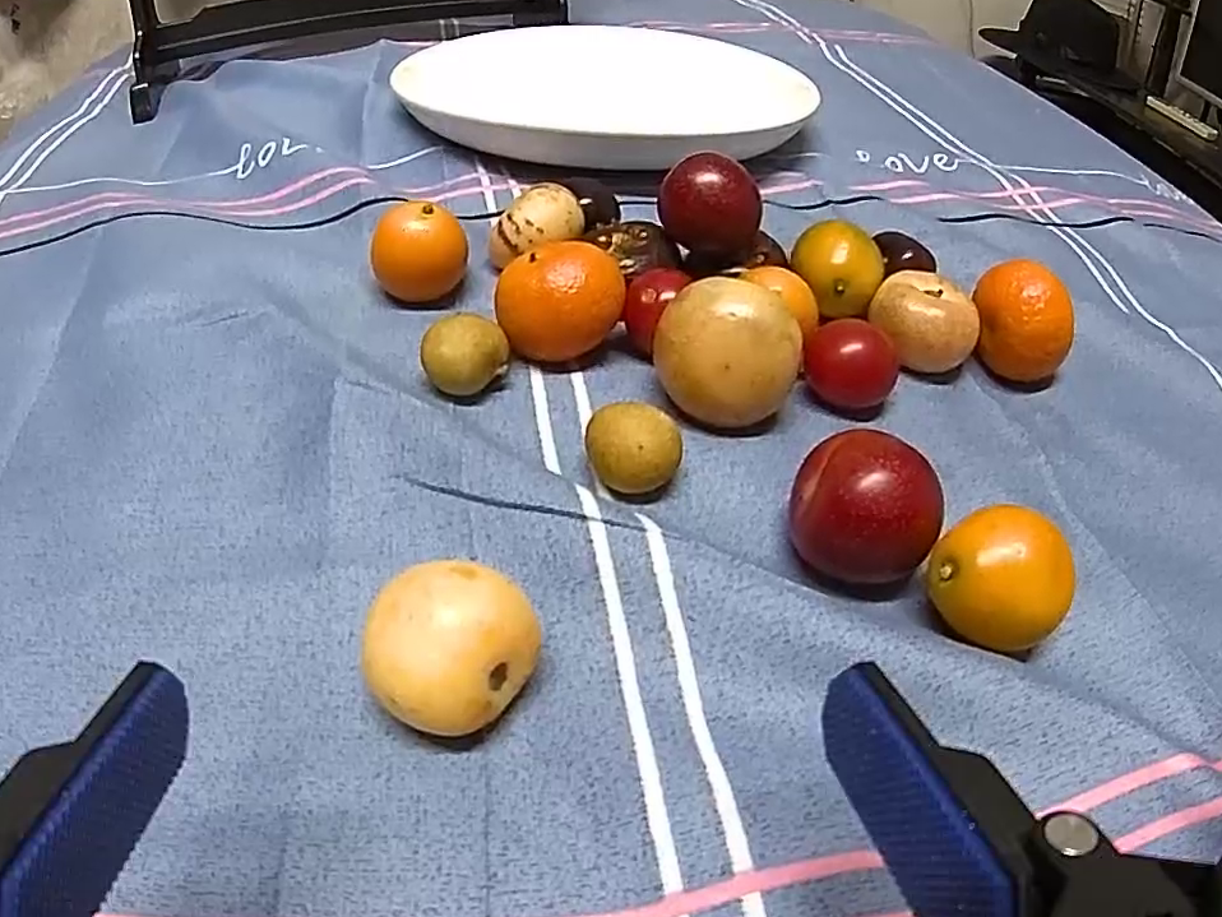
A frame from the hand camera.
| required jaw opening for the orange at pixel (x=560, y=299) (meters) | 0.044 |
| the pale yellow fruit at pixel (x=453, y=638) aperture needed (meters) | 0.037 |
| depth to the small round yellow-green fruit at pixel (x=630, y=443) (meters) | 0.214 |
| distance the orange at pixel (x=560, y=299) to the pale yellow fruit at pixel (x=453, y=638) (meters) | 0.131 |
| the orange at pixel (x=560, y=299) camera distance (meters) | 0.250 |
